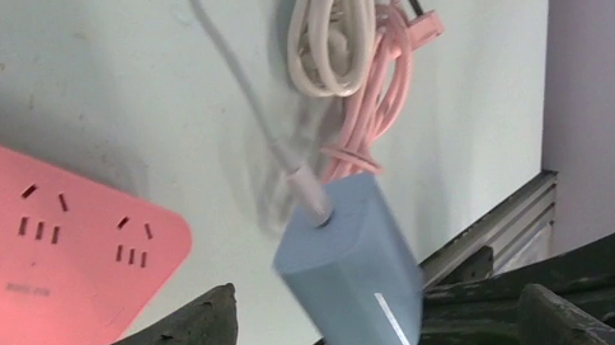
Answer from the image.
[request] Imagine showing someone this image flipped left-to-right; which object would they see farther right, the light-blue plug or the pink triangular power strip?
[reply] The pink triangular power strip
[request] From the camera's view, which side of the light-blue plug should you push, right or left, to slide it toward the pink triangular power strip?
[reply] Right
